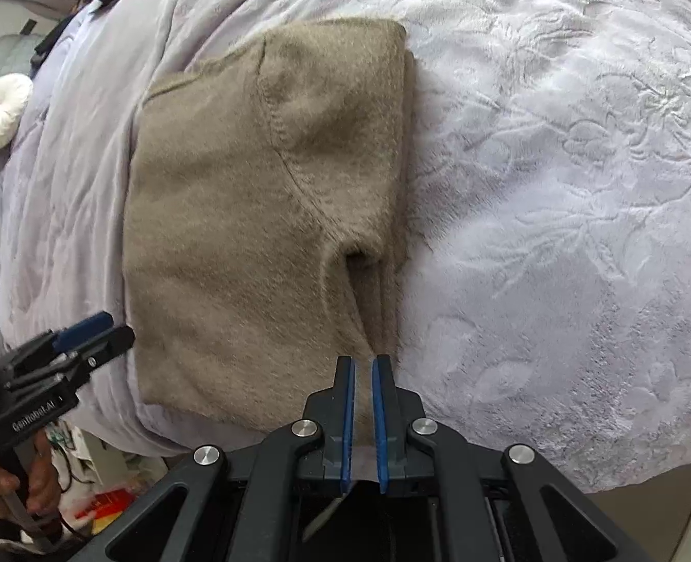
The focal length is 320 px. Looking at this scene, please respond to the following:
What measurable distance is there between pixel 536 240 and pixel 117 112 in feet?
1.49

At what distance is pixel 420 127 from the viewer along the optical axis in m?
0.16

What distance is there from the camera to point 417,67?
16.0 centimetres

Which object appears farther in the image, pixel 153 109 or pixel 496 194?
pixel 153 109

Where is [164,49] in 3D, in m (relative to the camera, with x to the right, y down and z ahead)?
(-0.222, -0.278, 0.258)

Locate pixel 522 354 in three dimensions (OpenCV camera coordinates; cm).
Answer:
(8.4, 3.5, 13.2)

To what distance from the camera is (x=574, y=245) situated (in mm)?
123

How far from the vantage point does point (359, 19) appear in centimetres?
15.0

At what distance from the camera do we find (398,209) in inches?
6.08

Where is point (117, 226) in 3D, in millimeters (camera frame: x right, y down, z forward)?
(-239, -58, 267)

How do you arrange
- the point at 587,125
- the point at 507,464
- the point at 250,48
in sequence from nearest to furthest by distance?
the point at 507,464 < the point at 587,125 < the point at 250,48

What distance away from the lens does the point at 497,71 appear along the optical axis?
142 millimetres

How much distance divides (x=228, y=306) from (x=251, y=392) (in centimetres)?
4.9

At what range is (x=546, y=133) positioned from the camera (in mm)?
132

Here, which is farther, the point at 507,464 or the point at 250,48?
the point at 250,48

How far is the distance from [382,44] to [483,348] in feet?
0.56

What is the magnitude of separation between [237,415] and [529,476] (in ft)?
0.50

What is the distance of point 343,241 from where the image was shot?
0.461 ft

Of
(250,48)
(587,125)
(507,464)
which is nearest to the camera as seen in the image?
(507,464)

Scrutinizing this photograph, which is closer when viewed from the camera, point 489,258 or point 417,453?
point 417,453

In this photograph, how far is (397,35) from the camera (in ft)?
0.46

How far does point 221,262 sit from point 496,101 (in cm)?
18.1

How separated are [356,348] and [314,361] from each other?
0.076ft
